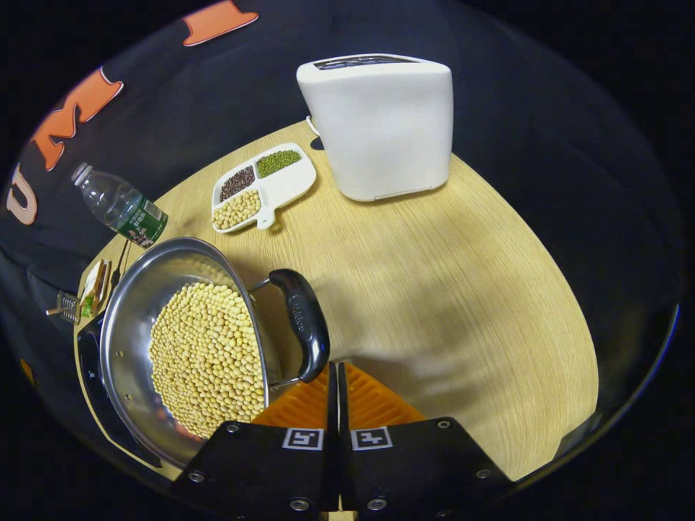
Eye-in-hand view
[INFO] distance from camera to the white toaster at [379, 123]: 15.0 cm
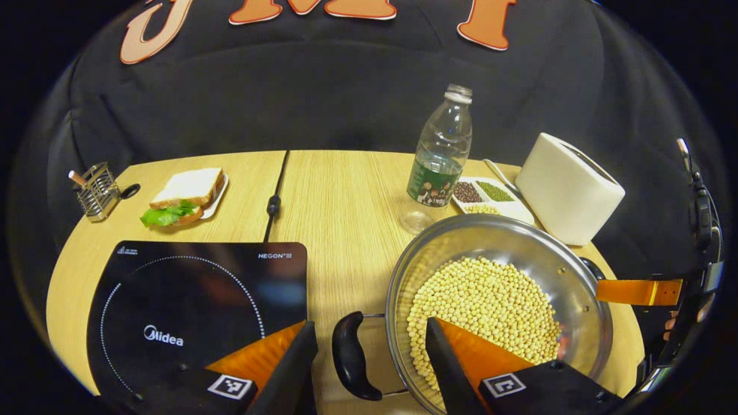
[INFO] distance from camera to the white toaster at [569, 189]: 31.3 cm
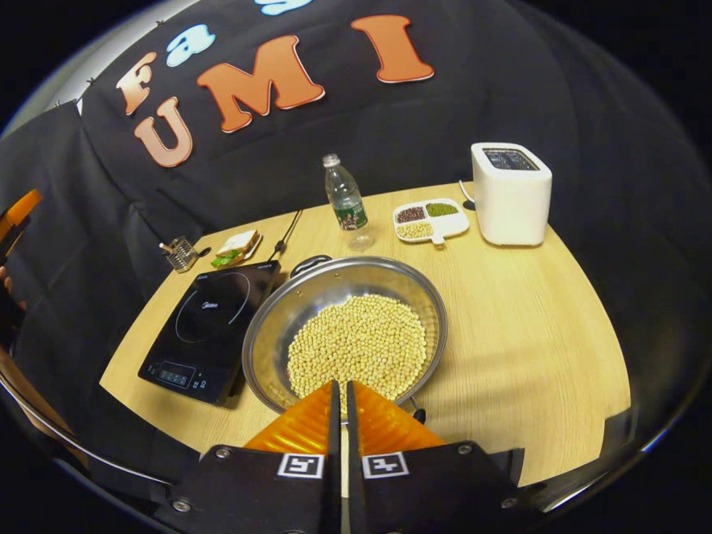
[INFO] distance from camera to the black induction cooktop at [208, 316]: 41.2 cm
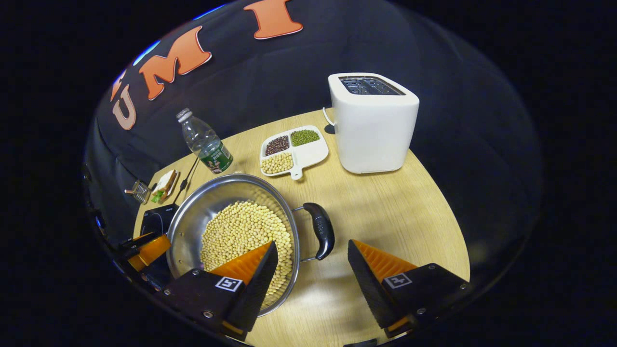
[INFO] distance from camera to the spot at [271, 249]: 12.4 cm
